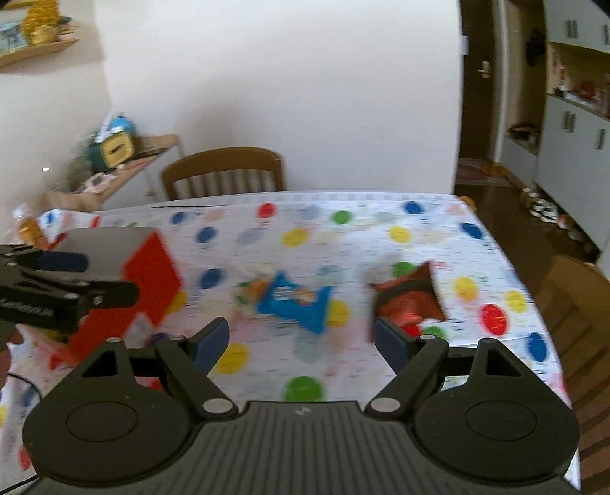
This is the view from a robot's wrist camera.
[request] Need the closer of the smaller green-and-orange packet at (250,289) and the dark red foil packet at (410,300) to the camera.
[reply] dark red foil packet
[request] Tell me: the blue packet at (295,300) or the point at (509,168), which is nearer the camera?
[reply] blue packet at (295,300)
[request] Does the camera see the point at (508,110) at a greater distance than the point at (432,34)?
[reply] Yes.
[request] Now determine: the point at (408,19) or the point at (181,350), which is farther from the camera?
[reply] point at (408,19)
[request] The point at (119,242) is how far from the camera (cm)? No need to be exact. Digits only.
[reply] 39
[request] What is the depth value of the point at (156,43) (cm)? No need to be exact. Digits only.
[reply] 86
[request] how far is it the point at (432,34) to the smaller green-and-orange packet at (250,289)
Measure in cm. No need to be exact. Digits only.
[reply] 114
